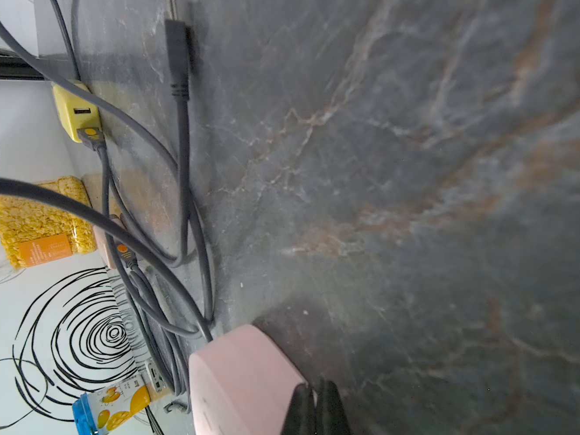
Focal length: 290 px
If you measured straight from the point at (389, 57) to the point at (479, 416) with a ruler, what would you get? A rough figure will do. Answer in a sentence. A straight line from the point at (389, 57) to the point at (479, 416) would be 0.08 m long.
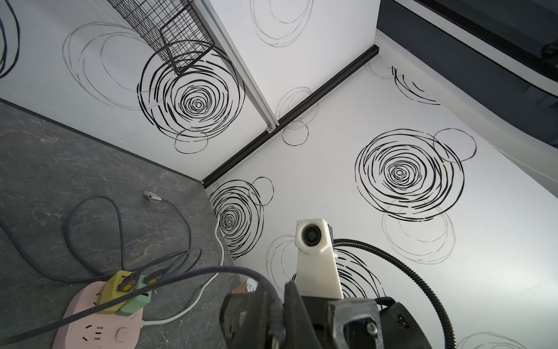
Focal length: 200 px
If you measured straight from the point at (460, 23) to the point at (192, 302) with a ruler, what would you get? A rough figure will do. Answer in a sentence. A straight line from the point at (460, 23) to the point at (192, 302) would be 2.44 m long.
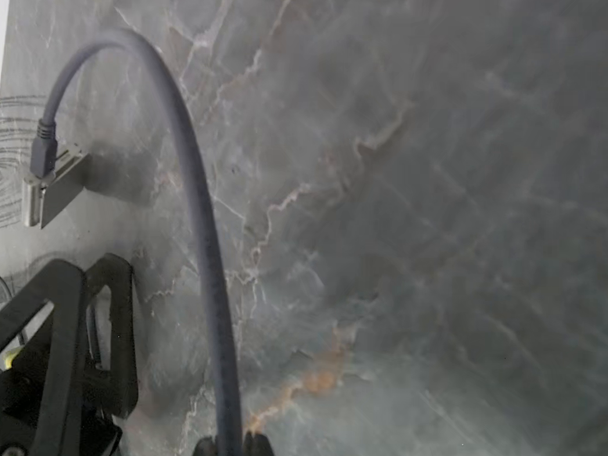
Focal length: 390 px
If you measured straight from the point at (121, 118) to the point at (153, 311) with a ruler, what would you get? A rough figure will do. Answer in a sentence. A straight line from the point at (121, 118) to the point at (153, 311) would be 0.09 m long.
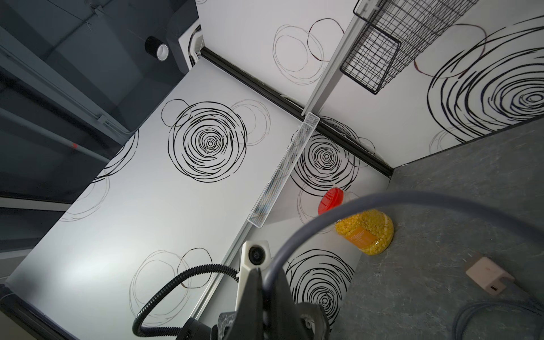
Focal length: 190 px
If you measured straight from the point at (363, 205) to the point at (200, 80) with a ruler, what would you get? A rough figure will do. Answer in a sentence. A straight line from the point at (363, 205) to the point at (200, 80) would be 0.91 m long.
